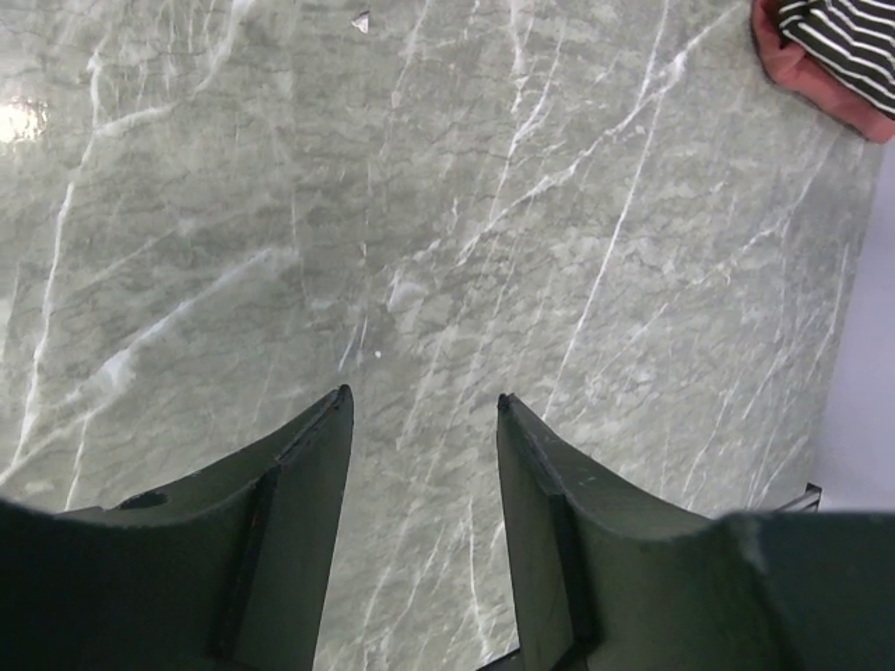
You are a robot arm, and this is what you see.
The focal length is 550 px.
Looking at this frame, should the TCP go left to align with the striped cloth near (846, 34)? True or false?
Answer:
false
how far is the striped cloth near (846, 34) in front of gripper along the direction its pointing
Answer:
337 mm
